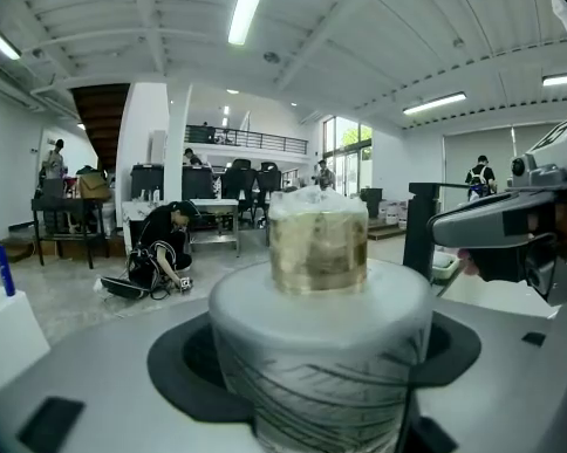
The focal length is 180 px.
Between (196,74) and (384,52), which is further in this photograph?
(196,74)

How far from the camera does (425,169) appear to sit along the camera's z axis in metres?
3.919

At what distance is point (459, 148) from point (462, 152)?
151mm

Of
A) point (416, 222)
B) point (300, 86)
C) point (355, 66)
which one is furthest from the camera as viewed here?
point (300, 86)

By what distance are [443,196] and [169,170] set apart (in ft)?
20.858

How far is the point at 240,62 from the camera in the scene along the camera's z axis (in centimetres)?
227.1

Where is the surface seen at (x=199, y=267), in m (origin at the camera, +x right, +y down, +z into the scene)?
(-1.187, 0.584, 2.483)

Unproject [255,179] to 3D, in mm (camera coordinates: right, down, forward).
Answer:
(-558, -911, 3447)

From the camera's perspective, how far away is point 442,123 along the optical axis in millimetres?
3129

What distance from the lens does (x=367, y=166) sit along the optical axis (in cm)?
622.1

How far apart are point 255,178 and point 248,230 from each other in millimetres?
995

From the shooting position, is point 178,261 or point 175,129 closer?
point 178,261

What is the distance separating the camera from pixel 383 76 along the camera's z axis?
7.120ft

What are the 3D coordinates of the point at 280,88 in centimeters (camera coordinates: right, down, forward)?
(-16.5, -259.3, 280.4)

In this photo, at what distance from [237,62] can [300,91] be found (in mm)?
1433

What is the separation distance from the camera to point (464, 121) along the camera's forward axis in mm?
2552

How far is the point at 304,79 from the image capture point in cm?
268.4

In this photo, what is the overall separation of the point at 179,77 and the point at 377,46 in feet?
10.303

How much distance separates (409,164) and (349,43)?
4.204 metres

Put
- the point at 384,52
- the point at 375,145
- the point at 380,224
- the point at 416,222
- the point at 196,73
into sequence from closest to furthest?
1. the point at 416,222
2. the point at 384,52
3. the point at 196,73
4. the point at 380,224
5. the point at 375,145

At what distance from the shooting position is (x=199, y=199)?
9.743 feet

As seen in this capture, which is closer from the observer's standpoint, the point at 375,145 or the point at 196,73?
the point at 196,73

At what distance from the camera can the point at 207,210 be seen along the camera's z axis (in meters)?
2.669
